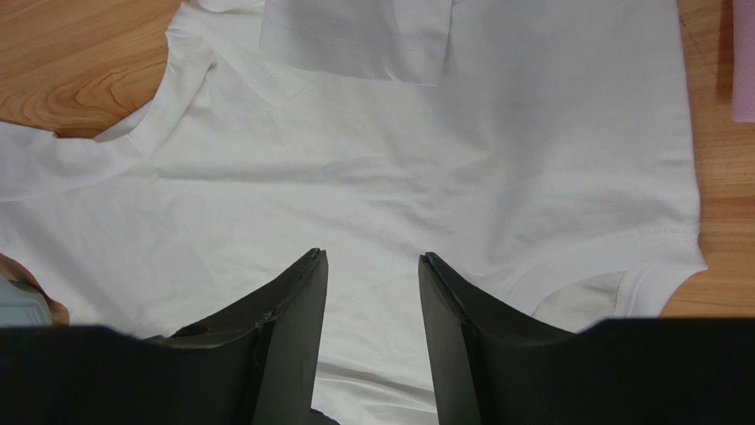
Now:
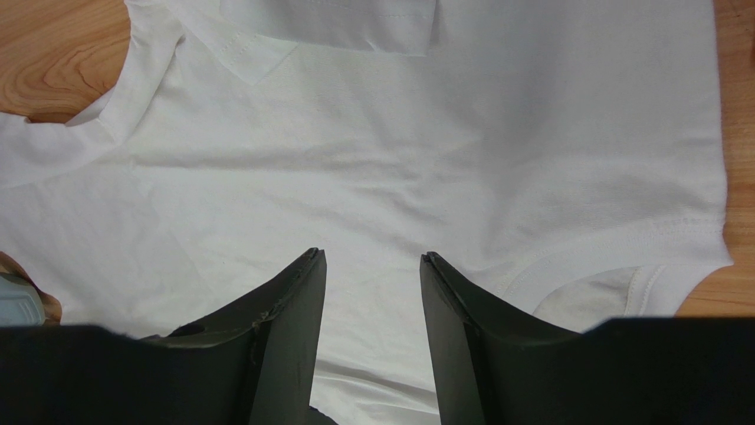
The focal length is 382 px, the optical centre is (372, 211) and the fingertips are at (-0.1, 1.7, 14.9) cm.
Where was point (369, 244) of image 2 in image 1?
[380, 251]
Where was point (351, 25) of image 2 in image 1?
[373, 58]
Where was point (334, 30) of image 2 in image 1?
[357, 62]
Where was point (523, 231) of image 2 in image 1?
[522, 239]
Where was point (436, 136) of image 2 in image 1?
[445, 155]
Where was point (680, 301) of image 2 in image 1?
[664, 303]
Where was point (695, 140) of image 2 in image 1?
[672, 161]
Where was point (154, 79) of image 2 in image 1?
[184, 100]
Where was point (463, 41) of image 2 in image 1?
[471, 73]
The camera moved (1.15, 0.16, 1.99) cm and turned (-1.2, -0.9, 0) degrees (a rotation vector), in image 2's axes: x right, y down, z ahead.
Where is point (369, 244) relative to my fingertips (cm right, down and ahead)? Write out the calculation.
Match in image 1: (380, 251)
Lens distortion: small
With the camera's turn undone = (380, 251) rotated by (1.2, 0.9, 0) degrees = (386, 243)
Parallax in x = 386 − 369 = 17 px
Pixels from centre = 386 − 372 = 14 px
Depth = (focal length × move right − pixels from centre × move ahead) ÷ parallax = (382 × 1.15 − 14 × 1.99) ÷ 17 = (439.3 − 27.86) ÷ 17 = 411.44 ÷ 17 = 24.2 cm
Right of the camera = (x − centre x) × depth ÷ focal length = (369 − 372) × 24.2 ÷ 382 = -0.2 cm
Down from the camera = (y − centre y) × depth ÷ focal length = (244 − 211) × 24.2 ÷ 382 = 2.1 cm
Offset = (right, down, depth) − fingertips = (-0.2, 2.1, 24.2) − (-0.1, 1.7, 14.9) = (-0.1, 0.4, 9.3) cm
Between the fingers? no
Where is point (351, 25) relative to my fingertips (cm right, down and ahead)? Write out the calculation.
Match in image 1: (373, 58)
Lens distortion: small
With the camera's turn undone = (373, 58) rotated by (1.2, 0.9, 0) degrees = (379, 49)
Parallax in x = 379 − 351 = 28 px
Pixels from centre = 379 − 372 = 7 px
Depth = (focal length × move right − pixels from centre × move ahead) ÷ parallax = (382 × 1.15 − 7 × 1.99) ÷ 28 = (439.3 − 13.93) ÷ 28 = 425.37 ÷ 28 = 15.2 cm
Right of the camera = (x − centre x) × depth ÷ focal length = (351 − 372) × 15.2 ÷ 382 = -0.8 cm
Down from the camera = (y − centre y) × depth ÷ focal length = (25 − 211) × 15.2 ÷ 382 = -7.4 cm
Offset = (right, down, depth) − fingertips = (-0.8, -7.4, 15.2) − (-0.1, 1.7, 14.9) = (-0.7, -9.1, 0.3) cm
Between the fingers? no
